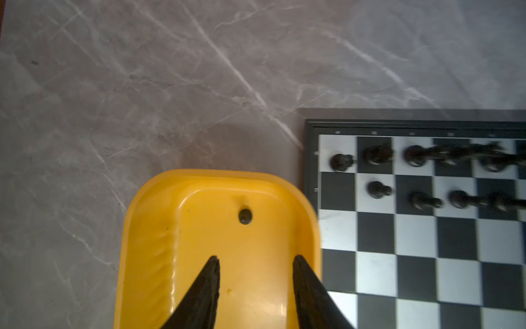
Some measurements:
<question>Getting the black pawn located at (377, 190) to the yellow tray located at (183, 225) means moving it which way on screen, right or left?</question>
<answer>left</answer>
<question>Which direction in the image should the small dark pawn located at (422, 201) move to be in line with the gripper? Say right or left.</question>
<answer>left</answer>
